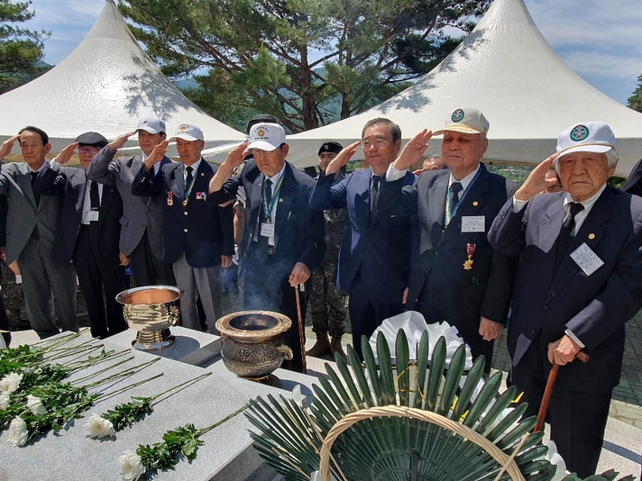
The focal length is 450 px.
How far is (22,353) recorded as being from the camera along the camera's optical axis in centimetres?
249

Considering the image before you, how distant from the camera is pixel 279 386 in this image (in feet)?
8.42

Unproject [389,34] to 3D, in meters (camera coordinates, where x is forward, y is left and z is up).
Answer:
(11.81, -1.81, 5.35)

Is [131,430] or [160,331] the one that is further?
[160,331]

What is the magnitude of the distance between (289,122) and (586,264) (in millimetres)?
11138

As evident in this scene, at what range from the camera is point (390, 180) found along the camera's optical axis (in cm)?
325

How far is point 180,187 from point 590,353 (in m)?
3.62

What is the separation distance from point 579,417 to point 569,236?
3.12 ft

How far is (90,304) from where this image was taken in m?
4.95

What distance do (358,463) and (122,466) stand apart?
908mm

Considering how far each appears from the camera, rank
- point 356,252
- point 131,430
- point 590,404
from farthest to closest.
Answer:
1. point 356,252
2. point 590,404
3. point 131,430

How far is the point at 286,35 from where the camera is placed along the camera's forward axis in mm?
10484

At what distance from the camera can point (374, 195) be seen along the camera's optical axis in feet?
11.0

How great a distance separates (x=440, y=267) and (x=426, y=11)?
422 inches

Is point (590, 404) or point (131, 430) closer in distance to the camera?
point (131, 430)

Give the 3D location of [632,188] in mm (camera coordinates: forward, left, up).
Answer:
(2418, -1716, 286)

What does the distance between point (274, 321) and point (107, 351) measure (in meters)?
0.98

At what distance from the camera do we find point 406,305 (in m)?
3.21

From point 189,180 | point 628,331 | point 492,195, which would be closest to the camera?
point 492,195

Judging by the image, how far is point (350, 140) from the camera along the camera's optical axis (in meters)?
6.43

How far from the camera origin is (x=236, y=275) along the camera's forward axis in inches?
213

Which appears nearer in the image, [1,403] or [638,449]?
[1,403]

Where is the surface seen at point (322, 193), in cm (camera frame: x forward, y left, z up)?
(365, -2, 38)
